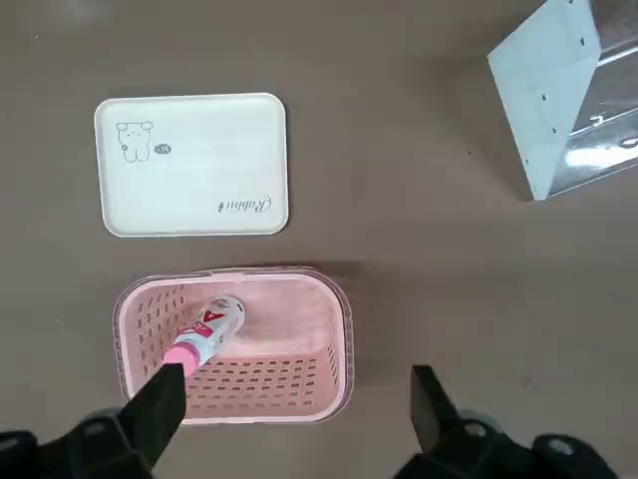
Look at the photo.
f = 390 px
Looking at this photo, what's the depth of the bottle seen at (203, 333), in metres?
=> 0.495 metres from the camera.
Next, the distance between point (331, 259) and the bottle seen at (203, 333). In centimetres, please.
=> About 23.6 centimetres.
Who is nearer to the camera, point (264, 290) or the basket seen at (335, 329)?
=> The nearer one is the basket seen at (335, 329).
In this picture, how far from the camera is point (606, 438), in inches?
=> The depth is 25.7 inches.
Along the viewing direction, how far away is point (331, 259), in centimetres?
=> I'd estimate 63.5 centimetres.
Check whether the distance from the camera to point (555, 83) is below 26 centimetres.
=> No
